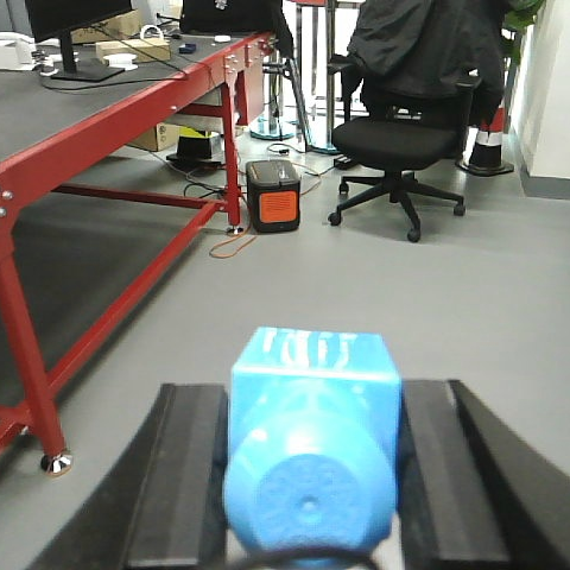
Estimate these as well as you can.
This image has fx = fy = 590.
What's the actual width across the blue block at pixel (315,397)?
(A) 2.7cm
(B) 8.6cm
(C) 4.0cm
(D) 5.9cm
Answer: A
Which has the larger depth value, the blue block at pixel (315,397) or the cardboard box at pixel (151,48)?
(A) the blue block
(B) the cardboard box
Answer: B
